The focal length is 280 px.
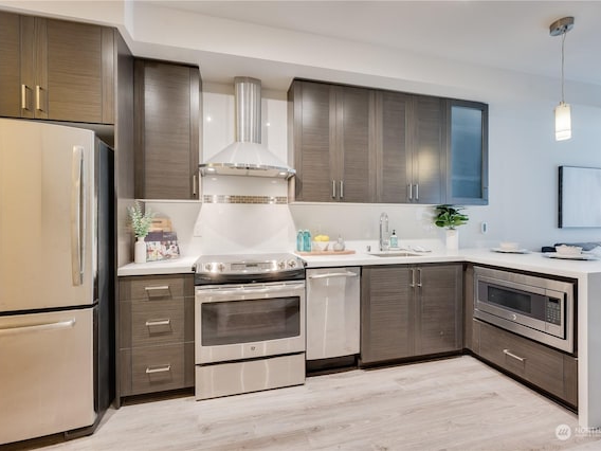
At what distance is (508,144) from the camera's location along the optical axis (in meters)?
3.46

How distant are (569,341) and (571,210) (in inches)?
116

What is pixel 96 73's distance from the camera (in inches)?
68.3

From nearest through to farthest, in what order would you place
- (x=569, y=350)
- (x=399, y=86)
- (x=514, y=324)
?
(x=569, y=350) < (x=514, y=324) < (x=399, y=86)

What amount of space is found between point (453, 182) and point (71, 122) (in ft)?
10.6

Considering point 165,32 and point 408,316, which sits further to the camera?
point 408,316

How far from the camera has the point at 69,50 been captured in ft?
5.54

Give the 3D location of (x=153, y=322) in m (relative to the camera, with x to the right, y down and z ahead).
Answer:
(-0.98, 0.65, 1.84)

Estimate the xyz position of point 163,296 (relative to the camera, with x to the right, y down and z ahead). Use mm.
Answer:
(-928, 482, 1858)

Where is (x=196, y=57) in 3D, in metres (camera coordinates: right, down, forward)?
(-0.80, -1.28, 2.10)

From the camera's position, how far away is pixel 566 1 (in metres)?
1.89

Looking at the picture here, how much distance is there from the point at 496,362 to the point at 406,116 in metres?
2.26

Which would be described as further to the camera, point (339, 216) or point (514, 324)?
point (339, 216)

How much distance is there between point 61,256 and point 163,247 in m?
0.75

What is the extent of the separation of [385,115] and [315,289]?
1749 mm

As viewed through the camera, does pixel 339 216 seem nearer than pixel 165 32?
No

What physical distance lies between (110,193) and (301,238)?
156cm

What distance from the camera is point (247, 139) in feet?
7.90

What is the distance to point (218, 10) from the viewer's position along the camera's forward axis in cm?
195

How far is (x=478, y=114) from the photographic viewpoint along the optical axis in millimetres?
2946

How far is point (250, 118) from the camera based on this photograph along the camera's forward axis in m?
2.42

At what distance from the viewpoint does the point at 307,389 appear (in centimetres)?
205

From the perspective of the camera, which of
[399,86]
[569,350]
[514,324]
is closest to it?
[569,350]
